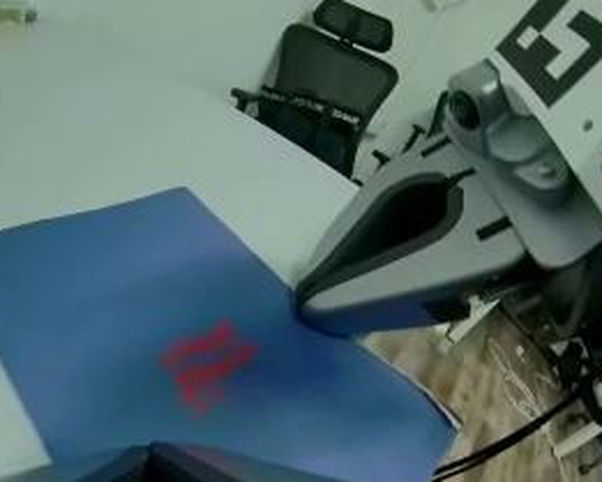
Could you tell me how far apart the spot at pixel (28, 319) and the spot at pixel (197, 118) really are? roughly 31.9 centimeters
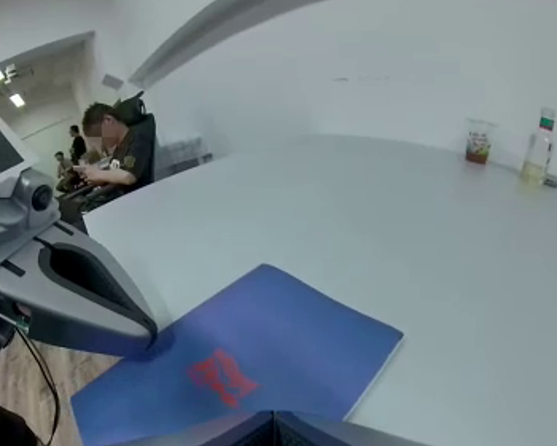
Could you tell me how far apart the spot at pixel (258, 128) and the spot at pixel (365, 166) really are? roughly 101.2 centimeters
